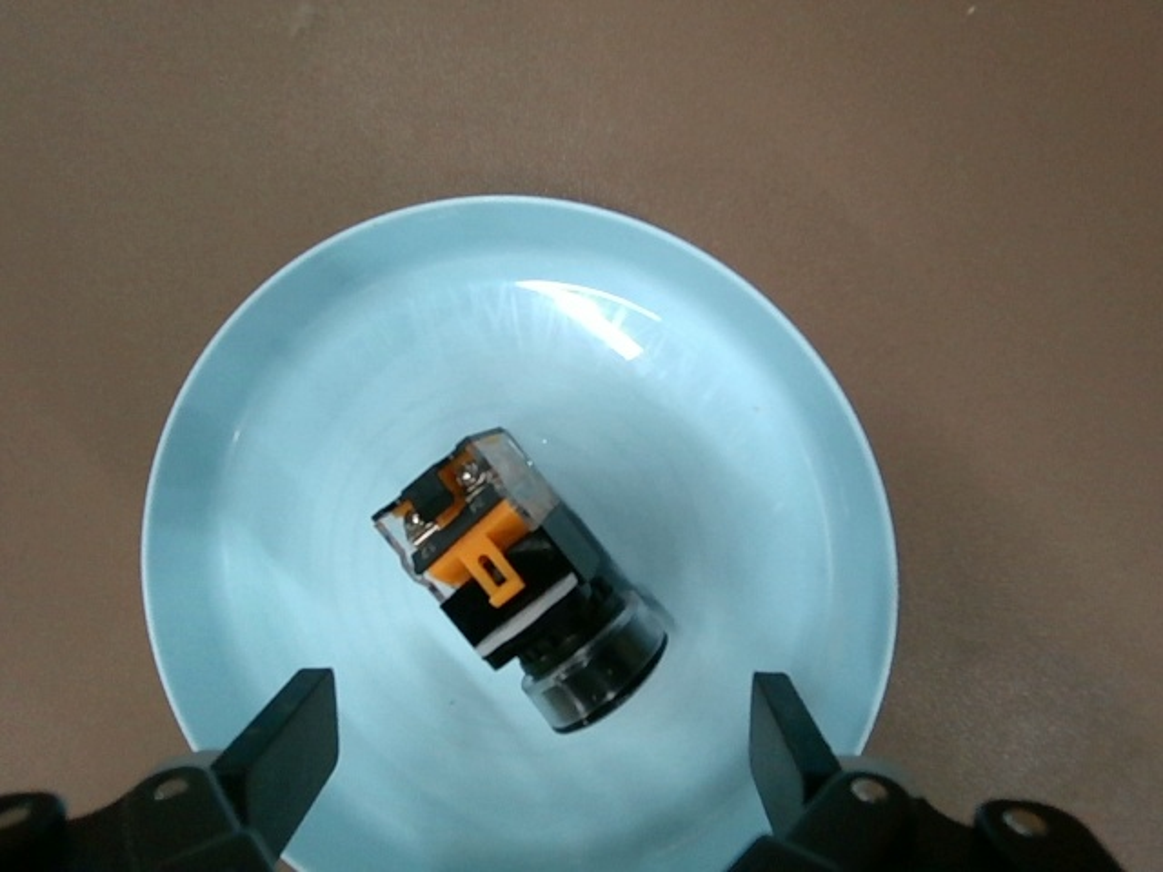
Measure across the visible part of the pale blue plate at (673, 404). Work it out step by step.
Actual size ~ 18.1 cm
Edges: (144, 534), (891, 534)
Apparent size = 891 - 144 = 747 px
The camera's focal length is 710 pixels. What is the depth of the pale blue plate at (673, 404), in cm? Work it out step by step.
Distance = focal length * actual size / apparent size = 710 * 18.1 / 747 = 17.2 cm
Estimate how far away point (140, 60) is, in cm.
18.9
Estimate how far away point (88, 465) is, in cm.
19.9
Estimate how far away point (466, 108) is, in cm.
18.0
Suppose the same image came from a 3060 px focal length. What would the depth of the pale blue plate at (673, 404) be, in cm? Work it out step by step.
Distance = focal length * actual size / apparent size = 3060 * 18.1 / 747 = 74.1 cm
